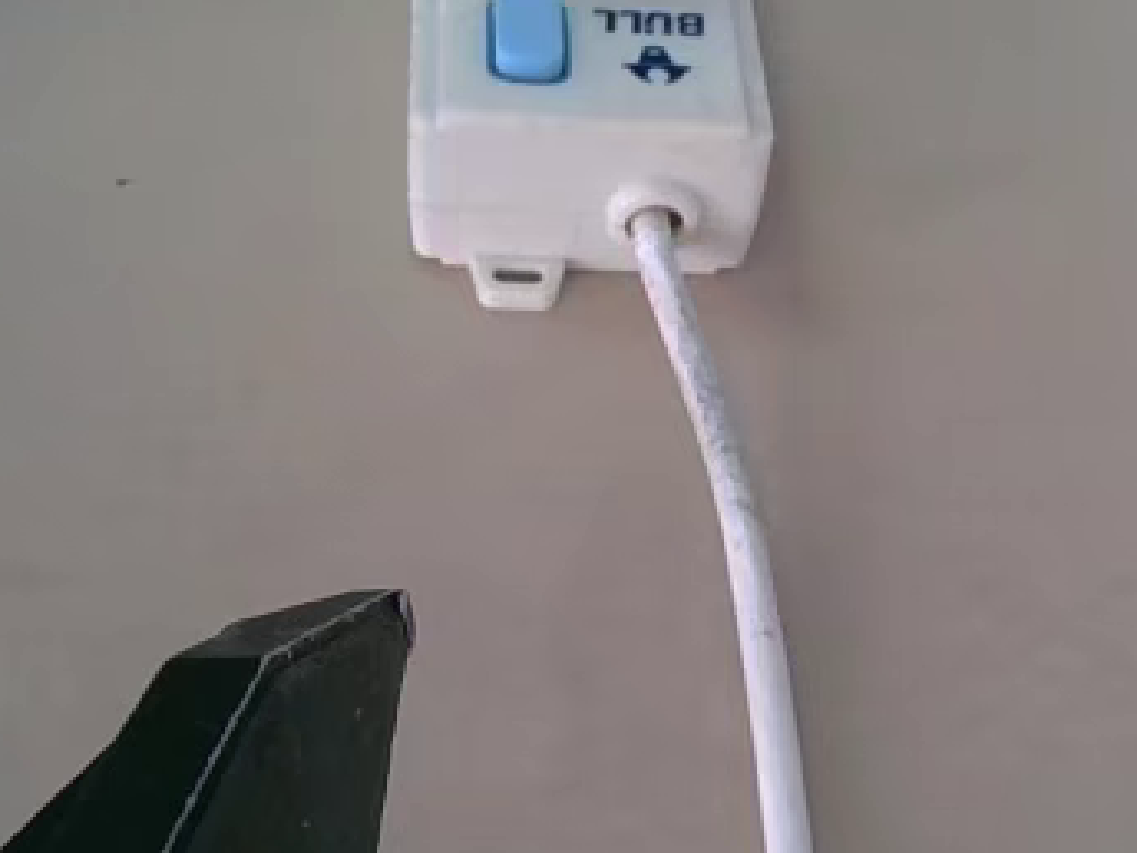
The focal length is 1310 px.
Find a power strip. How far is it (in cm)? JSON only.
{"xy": [586, 87], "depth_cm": 21.1}
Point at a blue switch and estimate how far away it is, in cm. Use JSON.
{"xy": [530, 21], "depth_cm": 21.1}
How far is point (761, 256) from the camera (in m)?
0.26
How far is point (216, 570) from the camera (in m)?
0.20
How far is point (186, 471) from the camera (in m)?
0.21
